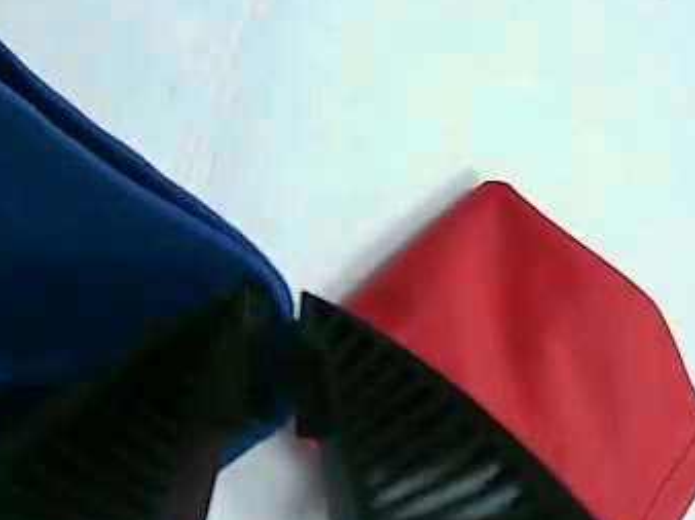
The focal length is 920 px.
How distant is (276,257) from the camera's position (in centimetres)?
36.5

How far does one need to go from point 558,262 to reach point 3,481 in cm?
30.7

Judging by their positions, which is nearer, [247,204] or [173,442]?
[173,442]

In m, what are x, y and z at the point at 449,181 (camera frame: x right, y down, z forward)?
(0.044, -0.034, 0.399)

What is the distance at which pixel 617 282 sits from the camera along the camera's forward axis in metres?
0.380

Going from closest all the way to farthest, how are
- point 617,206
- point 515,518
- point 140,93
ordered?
point 515,518, point 140,93, point 617,206

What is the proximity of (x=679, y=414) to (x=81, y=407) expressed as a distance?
31.2cm

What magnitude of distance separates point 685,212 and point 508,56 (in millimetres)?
115

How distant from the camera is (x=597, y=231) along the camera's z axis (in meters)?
0.425

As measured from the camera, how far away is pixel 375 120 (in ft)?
1.281

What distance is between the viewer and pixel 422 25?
0.406m

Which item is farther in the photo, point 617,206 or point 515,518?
point 617,206

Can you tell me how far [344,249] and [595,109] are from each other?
148mm

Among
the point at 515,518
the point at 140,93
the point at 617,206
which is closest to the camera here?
the point at 515,518

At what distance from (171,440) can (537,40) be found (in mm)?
363

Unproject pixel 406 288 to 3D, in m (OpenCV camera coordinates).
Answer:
(0.023, 0.011, 0.359)

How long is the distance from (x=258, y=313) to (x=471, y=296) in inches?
9.18

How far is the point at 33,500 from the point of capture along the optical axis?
9.4 centimetres

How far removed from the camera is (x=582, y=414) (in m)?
0.358

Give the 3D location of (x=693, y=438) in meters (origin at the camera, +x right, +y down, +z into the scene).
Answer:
(0.136, 0.070, 0.376)

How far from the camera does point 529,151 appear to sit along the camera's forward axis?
418 mm

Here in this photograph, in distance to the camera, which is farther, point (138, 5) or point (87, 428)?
point (138, 5)

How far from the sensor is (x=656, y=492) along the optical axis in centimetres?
36.6
